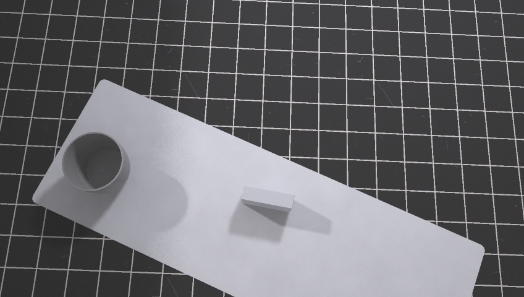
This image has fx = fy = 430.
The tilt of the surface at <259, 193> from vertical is 90°.
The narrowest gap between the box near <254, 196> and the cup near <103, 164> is 18 cm.
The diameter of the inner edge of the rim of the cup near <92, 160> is 8 cm.
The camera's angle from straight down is 14°.
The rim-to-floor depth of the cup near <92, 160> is 7 cm.
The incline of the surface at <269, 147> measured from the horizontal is 1°.
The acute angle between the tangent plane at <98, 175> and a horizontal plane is 0°.
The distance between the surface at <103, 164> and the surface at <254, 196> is 25 cm.
